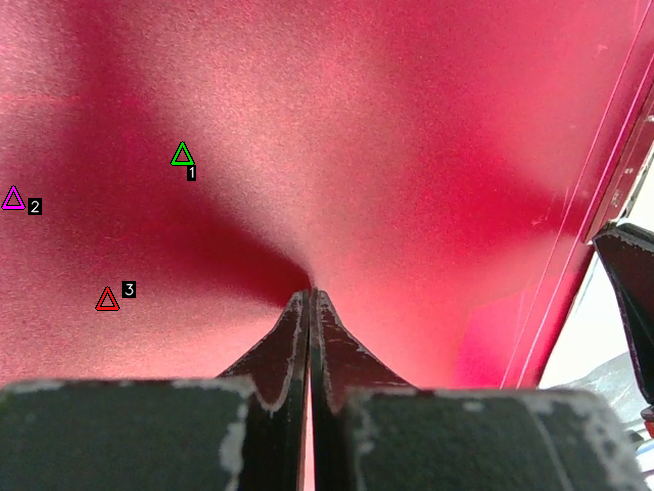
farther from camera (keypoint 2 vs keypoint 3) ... keypoint 3
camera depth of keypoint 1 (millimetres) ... 109
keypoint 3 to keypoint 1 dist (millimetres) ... 44
